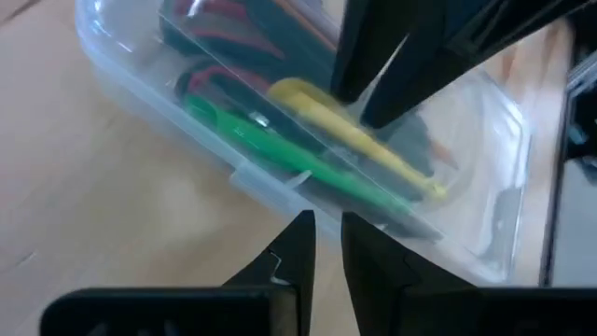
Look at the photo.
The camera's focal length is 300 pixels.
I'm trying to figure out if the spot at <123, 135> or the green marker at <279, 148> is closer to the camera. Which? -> spot at <123, 135>
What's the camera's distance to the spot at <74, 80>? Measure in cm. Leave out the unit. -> 11.9
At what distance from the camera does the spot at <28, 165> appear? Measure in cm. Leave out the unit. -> 10.9
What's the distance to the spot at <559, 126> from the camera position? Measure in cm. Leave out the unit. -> 33.7
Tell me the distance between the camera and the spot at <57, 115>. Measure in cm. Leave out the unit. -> 11.5
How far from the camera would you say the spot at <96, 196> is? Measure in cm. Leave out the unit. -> 11.7
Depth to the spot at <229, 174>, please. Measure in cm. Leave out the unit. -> 14.4
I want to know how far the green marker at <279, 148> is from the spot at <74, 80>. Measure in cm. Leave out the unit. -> 9.3
